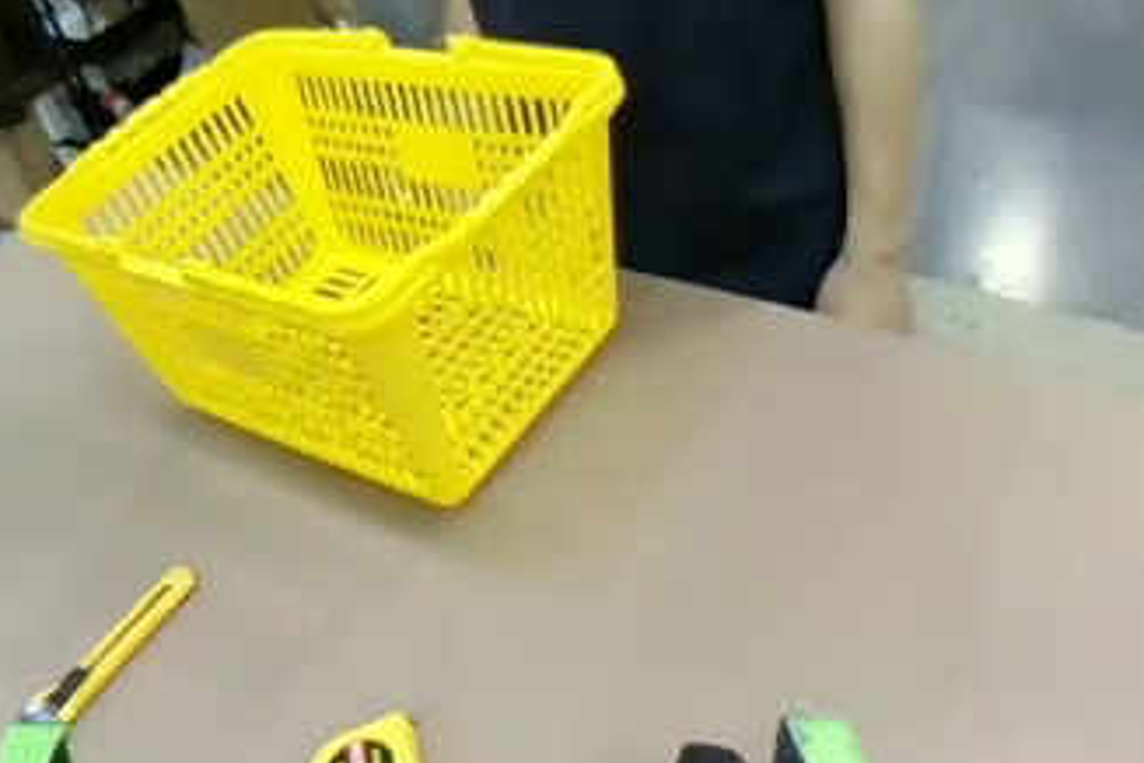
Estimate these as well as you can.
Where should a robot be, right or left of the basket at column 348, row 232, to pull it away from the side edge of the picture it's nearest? right
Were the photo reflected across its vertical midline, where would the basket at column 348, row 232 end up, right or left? right
